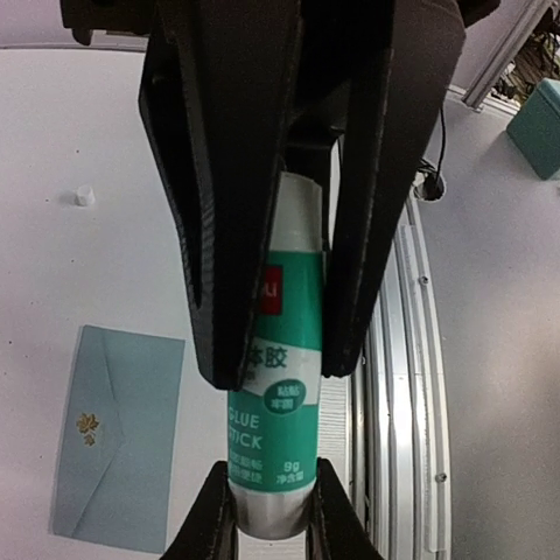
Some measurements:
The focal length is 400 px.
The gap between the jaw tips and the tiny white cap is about 43.8 cm.
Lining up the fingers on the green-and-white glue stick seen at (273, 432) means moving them 0.0 cm to the right and 3.1 cm up.
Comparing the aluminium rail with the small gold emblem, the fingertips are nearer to the small gold emblem.
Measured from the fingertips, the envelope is 31.0 cm away.
